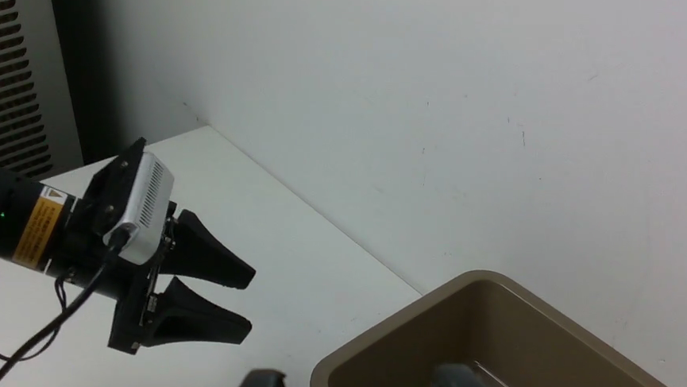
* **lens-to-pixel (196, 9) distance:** 94.6 centimeters
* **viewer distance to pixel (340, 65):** 76.1 centimeters
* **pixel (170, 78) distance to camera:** 107.5 centimeters
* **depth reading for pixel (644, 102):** 51.8 centimeters
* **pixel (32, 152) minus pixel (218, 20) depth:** 20.7 centimeters
